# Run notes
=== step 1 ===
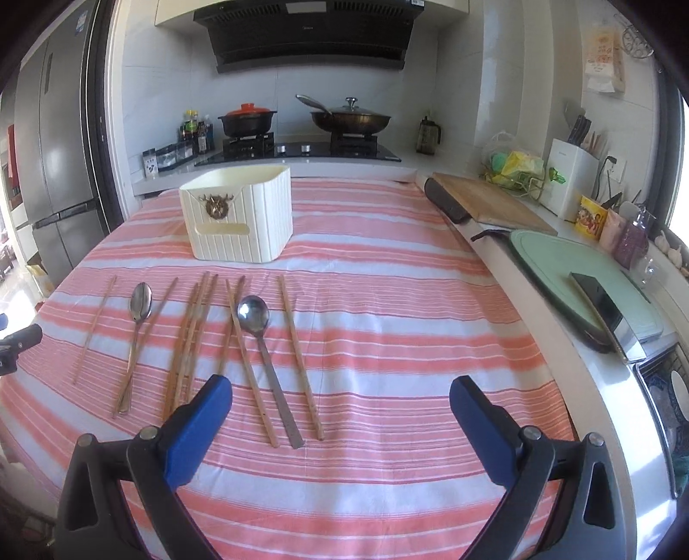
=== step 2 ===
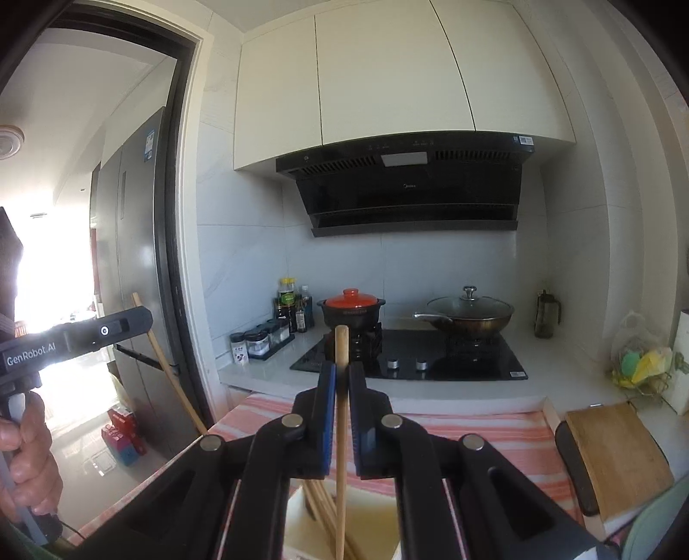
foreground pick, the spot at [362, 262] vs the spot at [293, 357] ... The spot at [293, 357].
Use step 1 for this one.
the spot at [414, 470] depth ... 17.4 cm.
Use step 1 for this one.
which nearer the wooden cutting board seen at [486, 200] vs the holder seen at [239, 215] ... The holder.
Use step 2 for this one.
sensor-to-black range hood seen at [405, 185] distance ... 90.6 cm.
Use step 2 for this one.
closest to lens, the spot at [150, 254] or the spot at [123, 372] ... The spot at [150, 254].
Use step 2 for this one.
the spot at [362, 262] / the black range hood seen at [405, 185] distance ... 41.5 cm.
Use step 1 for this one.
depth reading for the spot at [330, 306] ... 32.2 cm.
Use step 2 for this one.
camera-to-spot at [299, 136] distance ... 78.4 cm.
